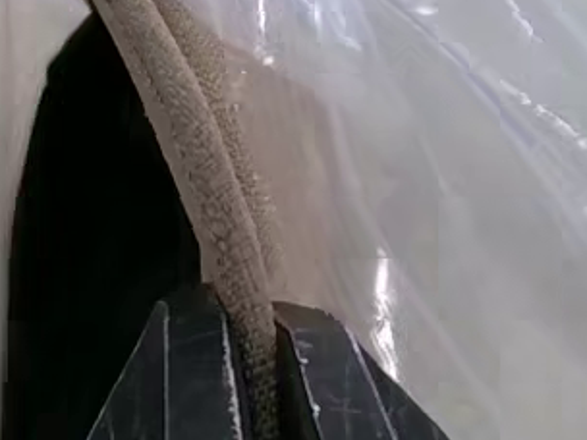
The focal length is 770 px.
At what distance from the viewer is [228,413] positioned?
68 millimetres

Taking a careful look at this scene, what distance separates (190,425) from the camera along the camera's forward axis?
0.066 m

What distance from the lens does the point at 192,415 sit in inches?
2.63

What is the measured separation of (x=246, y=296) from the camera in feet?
0.279

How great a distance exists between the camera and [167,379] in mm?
71

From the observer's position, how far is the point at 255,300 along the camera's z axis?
8.5 cm

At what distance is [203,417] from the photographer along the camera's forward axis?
0.219ft
